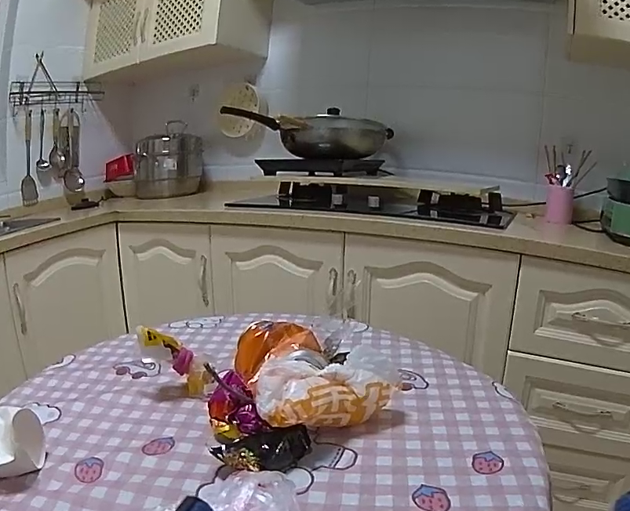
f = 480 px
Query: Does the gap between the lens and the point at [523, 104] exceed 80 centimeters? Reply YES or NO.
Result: YES
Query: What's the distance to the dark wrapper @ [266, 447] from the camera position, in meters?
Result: Roughly 0.351 meters.
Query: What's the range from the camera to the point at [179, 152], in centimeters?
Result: Maybe 175.8 centimeters.
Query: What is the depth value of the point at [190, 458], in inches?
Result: Its depth is about 14.1 inches.
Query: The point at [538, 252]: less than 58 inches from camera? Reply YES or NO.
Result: YES
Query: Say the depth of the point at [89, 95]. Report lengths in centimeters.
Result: It's about 188.6 centimeters away.
